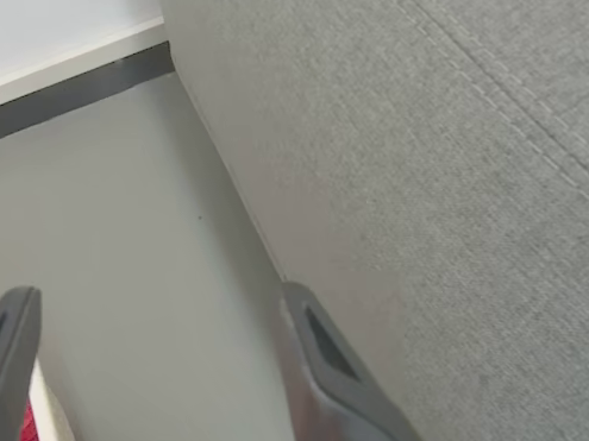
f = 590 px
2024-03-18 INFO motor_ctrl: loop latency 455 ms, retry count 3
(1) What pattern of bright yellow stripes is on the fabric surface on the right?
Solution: The fabric has no yellow stripes; it is a mottled grey with stitched seams.
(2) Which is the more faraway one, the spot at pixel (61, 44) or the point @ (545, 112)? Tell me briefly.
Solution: It's the spot at pixel (61, 44).
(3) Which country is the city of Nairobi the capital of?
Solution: Nairobi is the capital of Kenya.
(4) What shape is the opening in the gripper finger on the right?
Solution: Roughly triangular
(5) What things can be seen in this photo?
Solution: Grey fabric furniture, floor, wall, baseboard, gripper fingers, part of a red and white object
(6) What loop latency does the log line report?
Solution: 455 ms
